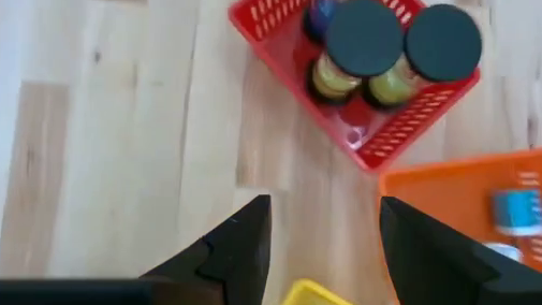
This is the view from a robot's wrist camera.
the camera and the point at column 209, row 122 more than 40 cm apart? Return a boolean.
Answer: false
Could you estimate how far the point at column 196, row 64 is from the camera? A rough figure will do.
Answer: around 29 cm
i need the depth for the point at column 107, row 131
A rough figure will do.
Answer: around 29 cm
